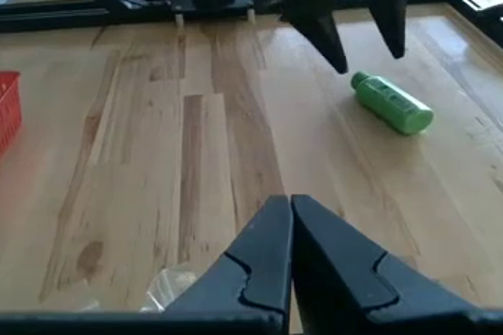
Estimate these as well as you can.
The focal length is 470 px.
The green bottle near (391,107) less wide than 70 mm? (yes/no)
Yes.
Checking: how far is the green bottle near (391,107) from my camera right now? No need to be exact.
~46 cm.
